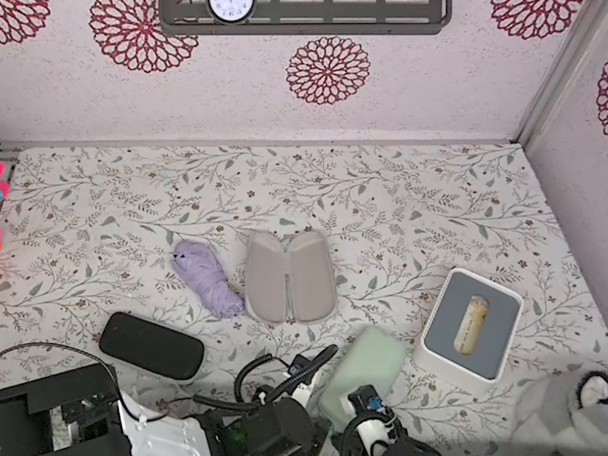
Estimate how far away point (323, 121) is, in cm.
125.3
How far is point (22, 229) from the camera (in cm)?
109.7
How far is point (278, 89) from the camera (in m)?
1.19
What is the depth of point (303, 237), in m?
1.07
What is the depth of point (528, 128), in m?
1.23
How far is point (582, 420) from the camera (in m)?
0.70
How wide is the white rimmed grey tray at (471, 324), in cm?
13.5
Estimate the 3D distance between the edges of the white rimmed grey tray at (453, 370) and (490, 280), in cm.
18.3
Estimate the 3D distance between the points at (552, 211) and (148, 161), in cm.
82.9
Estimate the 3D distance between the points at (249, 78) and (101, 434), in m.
0.84
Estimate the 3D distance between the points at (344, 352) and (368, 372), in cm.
5.0
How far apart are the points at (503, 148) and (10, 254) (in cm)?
106.0
